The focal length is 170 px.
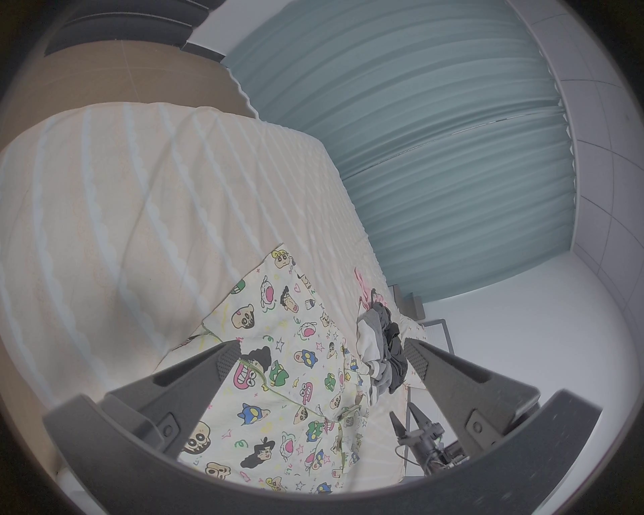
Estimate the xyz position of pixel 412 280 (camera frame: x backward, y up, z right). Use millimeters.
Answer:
(-1803, -255, 1021)

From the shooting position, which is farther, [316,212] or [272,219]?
[316,212]

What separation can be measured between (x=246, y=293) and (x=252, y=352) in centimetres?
9.5

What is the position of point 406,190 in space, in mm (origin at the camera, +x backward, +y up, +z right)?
(-1316, 559, 714)

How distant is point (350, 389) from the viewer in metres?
0.430

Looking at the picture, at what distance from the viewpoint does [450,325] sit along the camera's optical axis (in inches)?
58.32

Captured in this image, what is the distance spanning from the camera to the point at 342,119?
3.775 ft

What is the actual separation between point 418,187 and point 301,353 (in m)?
1.487

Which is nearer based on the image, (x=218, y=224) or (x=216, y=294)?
(x=216, y=294)

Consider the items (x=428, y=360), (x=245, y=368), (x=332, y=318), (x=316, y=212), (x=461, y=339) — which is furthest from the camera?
(x=461, y=339)

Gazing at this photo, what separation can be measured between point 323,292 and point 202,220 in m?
0.357

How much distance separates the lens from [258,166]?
1.347 feet

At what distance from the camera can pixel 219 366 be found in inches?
2.75

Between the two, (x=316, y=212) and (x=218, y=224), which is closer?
(x=218, y=224)

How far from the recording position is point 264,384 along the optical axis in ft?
0.763

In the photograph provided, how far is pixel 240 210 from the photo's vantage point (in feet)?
1.046

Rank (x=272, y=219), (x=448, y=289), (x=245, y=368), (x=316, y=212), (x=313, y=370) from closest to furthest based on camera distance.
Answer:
1. (x=245, y=368)
2. (x=313, y=370)
3. (x=272, y=219)
4. (x=316, y=212)
5. (x=448, y=289)

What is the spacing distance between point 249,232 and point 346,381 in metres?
0.475

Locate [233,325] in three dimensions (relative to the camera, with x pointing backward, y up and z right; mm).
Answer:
(-232, -101, -130)

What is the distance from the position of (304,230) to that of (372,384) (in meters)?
0.598

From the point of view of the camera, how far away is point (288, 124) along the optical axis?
1.259m

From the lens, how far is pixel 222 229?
0.271m

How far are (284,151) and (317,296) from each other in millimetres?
517
